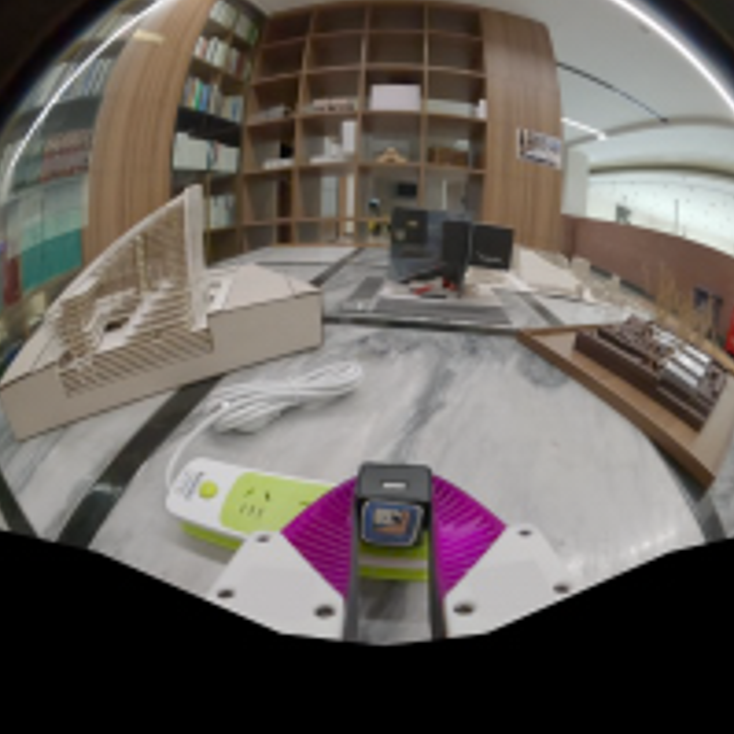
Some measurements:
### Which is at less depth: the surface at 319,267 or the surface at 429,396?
the surface at 429,396

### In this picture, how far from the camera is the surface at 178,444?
roughly 280 mm

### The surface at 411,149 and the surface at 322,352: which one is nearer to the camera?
the surface at 322,352

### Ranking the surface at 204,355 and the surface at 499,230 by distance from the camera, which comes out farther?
the surface at 499,230

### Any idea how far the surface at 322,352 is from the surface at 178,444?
roughly 252 mm

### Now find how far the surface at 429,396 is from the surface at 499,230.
roughly 445 mm

